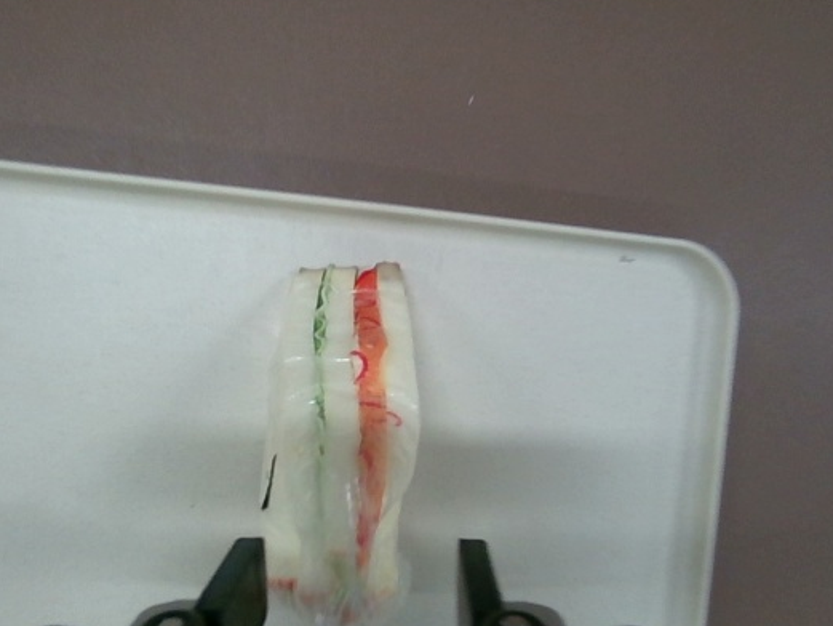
Operator: Is the tool tip left of the tray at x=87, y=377? Yes or no?
Robot: No.
Operator: How far is the sandwich from the end of the gripper fingers?
Robot: About 5 cm from the sandwich.
Operator: Robot, how far forward along the tool axis is the tray from your fingertips?
Robot: Close to 10 cm.
